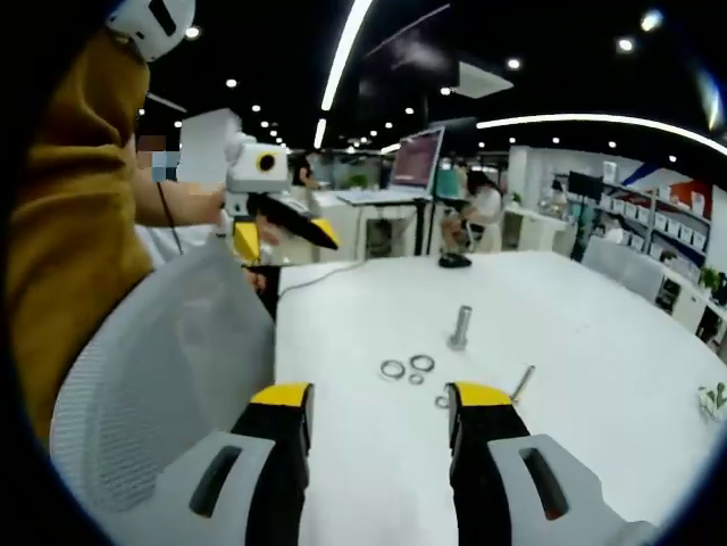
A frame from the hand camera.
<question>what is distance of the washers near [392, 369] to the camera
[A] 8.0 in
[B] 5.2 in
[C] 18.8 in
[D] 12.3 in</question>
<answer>D</answer>
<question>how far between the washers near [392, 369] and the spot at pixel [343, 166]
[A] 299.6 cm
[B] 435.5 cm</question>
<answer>B</answer>
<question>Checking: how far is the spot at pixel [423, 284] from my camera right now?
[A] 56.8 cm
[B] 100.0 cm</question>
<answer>A</answer>
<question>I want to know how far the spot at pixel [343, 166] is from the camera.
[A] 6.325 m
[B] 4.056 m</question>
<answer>B</answer>
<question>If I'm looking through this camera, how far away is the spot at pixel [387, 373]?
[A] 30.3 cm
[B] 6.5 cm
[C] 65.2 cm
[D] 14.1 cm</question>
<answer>A</answer>
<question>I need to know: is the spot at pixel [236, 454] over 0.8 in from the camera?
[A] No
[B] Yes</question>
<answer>B</answer>
